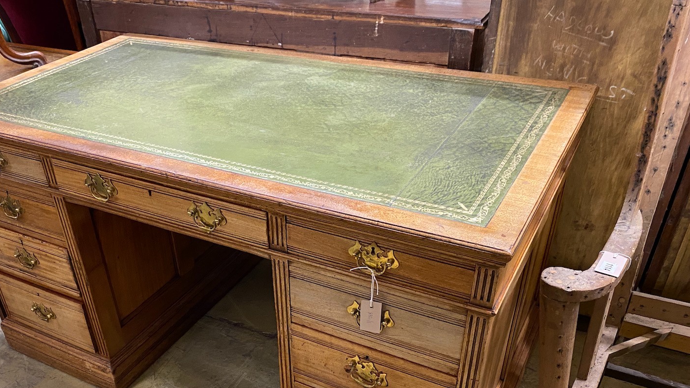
- Say the depth of the wooden desk side panel at (494, 369). A rough figure will do.
- 1.8 meters.
